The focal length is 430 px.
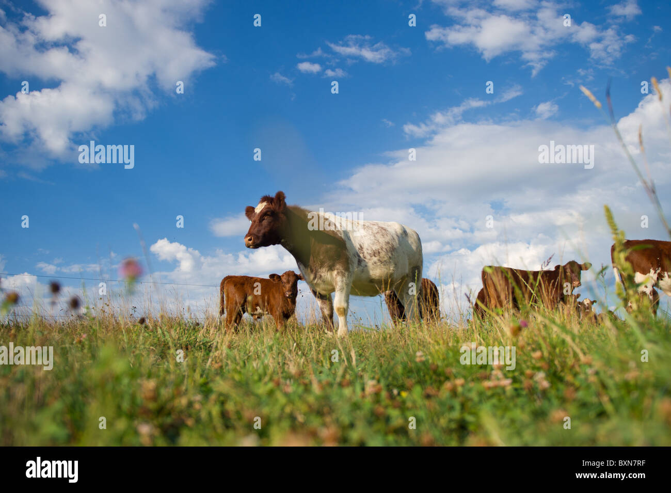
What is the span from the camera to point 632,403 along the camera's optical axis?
2572mm

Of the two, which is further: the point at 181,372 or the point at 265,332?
the point at 265,332

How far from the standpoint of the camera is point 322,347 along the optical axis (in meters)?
6.11

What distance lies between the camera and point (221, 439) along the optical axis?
8.55 feet

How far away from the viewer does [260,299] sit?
38.4 ft

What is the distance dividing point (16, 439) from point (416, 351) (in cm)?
376

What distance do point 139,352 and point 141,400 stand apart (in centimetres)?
257

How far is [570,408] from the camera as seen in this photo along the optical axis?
2.51 metres

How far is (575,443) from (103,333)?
637 cm

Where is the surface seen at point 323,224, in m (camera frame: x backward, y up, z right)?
(-9.63, 0.50, -0.27)

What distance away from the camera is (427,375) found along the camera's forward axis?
4066 mm

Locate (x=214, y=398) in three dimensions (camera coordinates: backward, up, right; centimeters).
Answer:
(-331, -117, -93)

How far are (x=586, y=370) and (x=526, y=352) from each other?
0.82 m

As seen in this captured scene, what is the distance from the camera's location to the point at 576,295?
7684 millimetres

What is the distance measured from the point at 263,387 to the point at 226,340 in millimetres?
3429

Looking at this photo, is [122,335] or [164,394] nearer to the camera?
[164,394]

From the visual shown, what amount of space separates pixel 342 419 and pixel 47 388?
2.30m

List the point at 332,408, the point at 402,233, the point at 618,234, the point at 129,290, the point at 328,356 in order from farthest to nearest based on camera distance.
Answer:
the point at 402,233 → the point at 328,356 → the point at 618,234 → the point at 332,408 → the point at 129,290

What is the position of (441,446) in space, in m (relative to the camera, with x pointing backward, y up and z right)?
(-2.47, -1.15, 0.61)

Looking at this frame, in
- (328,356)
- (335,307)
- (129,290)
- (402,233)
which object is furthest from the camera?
(402,233)

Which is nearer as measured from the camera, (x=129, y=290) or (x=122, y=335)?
(x=129, y=290)

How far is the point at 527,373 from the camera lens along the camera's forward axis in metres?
3.50
